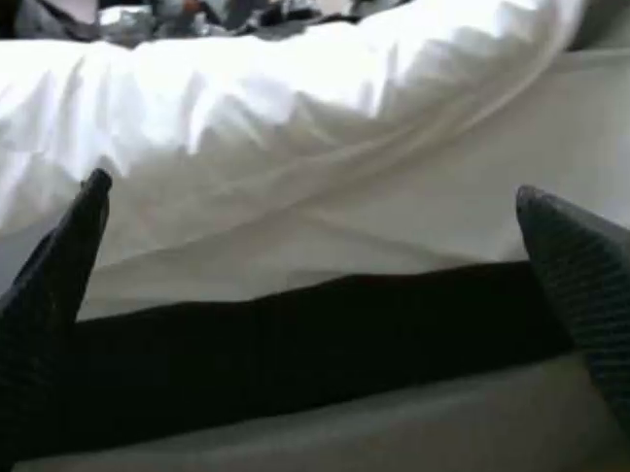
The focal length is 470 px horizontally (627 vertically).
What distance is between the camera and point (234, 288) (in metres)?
0.534

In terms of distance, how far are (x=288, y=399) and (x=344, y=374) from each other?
7.7 centimetres

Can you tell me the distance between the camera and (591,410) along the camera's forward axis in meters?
0.820

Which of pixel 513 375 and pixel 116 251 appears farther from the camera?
pixel 513 375

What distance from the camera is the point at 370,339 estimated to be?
24.76 inches

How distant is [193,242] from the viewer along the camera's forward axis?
490 mm

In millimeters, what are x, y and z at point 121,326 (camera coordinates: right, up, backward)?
(-220, -77, -523)

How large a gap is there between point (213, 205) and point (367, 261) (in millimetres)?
203

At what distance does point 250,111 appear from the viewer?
472 millimetres

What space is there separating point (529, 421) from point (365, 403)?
29.0cm

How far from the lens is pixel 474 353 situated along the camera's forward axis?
69.5 cm

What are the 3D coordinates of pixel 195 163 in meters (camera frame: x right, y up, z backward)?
(-0.118, 0.054, -0.459)

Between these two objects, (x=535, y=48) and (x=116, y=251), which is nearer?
(x=116, y=251)

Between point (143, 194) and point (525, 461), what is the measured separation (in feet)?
2.138

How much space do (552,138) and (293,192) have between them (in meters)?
0.384

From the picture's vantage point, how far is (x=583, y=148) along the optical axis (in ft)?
2.248

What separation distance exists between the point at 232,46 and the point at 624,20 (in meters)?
0.694

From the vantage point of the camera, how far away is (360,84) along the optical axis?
51.6 centimetres

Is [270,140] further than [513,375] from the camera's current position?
No

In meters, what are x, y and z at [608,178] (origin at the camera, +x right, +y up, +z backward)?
(0.414, 0.062, -0.696)

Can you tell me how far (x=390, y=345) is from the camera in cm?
64.1
